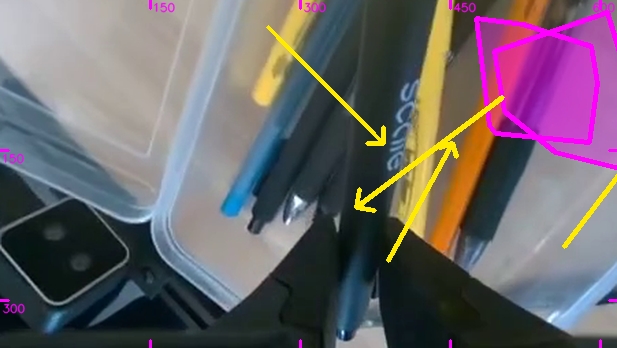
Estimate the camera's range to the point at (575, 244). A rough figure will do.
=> Roughly 14 cm
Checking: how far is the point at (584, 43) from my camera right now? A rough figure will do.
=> Roughly 12 cm
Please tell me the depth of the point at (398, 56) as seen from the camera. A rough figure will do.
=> Roughly 7 cm
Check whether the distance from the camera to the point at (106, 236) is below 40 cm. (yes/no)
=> Yes
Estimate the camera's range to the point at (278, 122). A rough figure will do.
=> Roughly 16 cm
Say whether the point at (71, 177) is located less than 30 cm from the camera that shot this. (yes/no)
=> Yes
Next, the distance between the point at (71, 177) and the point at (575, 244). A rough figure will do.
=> Roughly 22 cm
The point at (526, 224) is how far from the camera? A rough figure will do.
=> Roughly 15 cm
